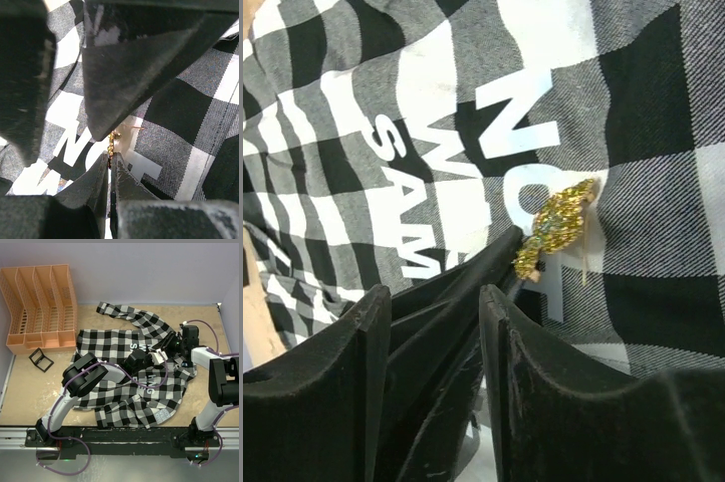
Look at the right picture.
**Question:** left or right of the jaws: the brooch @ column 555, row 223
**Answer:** right

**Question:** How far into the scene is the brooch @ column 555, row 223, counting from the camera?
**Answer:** 16.5 cm

